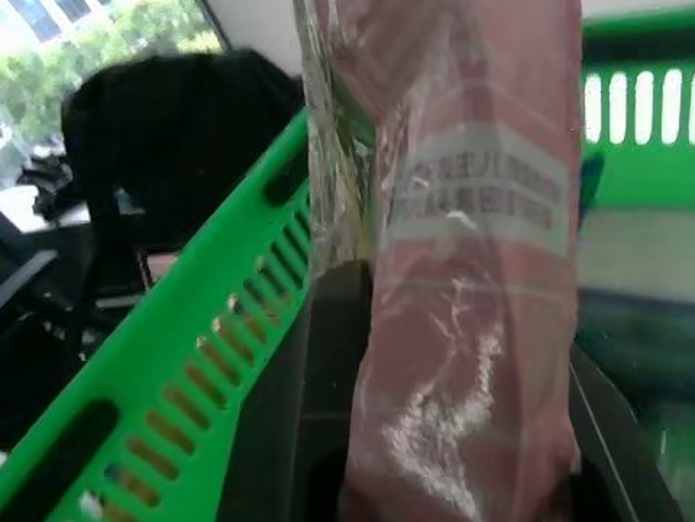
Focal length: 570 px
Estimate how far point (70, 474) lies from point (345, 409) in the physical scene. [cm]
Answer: approximately 22.2 centimetres
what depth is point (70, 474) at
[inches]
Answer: approximately 9.4 inches
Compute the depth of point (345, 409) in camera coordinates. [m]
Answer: approximately 0.063 metres
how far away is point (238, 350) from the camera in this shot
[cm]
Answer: approximately 31.0 centimetres
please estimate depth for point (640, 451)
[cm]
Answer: approximately 6.4 centimetres
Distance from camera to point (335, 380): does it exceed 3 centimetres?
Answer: yes
